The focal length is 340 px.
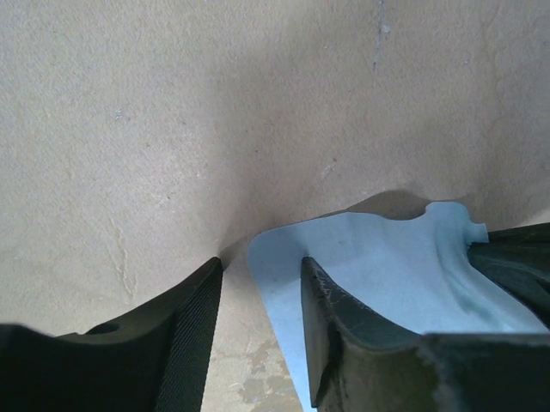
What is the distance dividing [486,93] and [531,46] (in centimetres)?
2.0

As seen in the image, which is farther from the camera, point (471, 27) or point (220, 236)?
point (220, 236)

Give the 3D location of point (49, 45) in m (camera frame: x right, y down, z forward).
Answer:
(-0.082, -0.058, 0.117)

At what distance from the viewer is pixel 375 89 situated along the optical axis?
0.12 meters

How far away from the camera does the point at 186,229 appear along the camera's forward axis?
145 millimetres

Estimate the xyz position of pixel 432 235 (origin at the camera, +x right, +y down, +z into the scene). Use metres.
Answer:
(0.067, 0.012, 0.145)

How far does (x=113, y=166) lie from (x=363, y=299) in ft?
0.41

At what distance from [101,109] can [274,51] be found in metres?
0.07

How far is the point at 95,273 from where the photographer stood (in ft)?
0.51

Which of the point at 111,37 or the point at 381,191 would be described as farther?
the point at 381,191

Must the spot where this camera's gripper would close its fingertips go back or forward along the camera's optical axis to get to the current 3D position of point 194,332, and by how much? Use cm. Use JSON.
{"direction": "back", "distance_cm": 5.6}

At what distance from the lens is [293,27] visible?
0.376ft

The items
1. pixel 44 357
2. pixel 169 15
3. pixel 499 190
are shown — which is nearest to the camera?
pixel 44 357

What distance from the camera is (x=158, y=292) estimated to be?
6.22 inches

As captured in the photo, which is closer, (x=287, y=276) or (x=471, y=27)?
(x=471, y=27)

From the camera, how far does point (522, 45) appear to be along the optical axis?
0.12 metres

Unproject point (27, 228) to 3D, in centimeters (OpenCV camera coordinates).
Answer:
(-11.1, 0.9, 14.6)

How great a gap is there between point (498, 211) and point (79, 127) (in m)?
0.17

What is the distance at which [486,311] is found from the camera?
160 mm

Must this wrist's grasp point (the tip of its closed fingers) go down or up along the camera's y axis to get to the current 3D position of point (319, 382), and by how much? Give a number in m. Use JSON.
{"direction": "down", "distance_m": 0.019}

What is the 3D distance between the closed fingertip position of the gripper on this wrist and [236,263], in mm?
12

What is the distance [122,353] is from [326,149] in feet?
0.33

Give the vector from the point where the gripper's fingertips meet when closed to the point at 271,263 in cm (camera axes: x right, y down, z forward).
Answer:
(0.5, 0.0, 0.3)

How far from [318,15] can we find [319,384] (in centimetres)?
11.4

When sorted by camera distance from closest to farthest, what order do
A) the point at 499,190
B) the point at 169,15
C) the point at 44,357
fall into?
the point at 44,357 → the point at 169,15 → the point at 499,190

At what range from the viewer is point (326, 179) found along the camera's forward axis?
13.6 centimetres

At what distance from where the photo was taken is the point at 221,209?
141mm
